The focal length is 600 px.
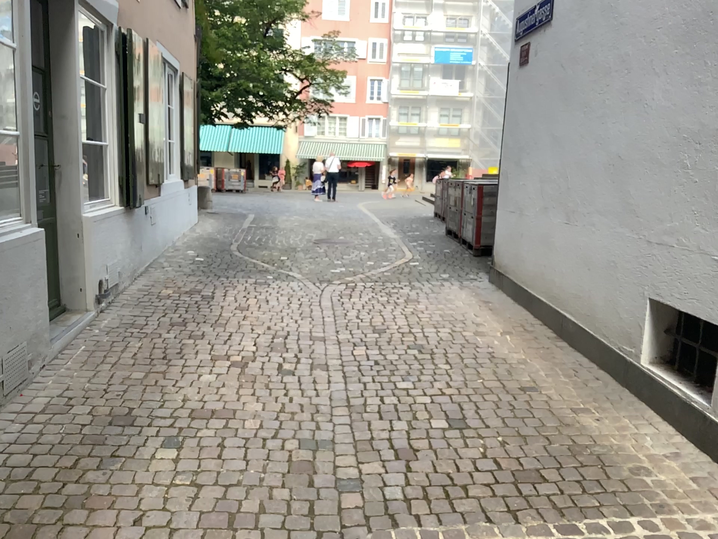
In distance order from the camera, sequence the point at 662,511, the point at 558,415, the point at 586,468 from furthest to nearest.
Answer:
the point at 558,415 > the point at 586,468 > the point at 662,511

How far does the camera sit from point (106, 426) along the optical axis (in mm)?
2869

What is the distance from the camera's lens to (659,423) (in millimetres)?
3082

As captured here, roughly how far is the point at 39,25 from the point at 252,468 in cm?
318

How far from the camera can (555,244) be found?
4602 mm

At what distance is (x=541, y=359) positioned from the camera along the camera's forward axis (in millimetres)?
4020

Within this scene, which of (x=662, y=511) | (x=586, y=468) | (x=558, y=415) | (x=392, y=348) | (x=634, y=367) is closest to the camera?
(x=662, y=511)

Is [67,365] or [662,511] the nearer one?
[662,511]

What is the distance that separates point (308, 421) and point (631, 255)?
82.7 inches

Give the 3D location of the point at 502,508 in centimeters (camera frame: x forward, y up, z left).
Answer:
(234, -93, -58)

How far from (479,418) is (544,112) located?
9.52 feet

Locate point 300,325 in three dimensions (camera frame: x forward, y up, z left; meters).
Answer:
(4.66, -0.43, 0.41)

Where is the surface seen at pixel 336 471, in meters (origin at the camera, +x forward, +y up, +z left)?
(2.60, -0.87, 0.07)

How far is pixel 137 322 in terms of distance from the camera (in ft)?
14.8

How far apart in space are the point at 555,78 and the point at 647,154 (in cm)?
159

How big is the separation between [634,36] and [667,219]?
3.83ft

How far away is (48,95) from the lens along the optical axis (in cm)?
404

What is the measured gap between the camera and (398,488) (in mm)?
2479

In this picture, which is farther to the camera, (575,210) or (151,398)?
(575,210)

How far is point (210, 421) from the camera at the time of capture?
299cm

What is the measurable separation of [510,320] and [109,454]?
133 inches

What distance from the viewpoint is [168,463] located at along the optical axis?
2576mm

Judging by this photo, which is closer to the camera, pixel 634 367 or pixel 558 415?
pixel 558 415
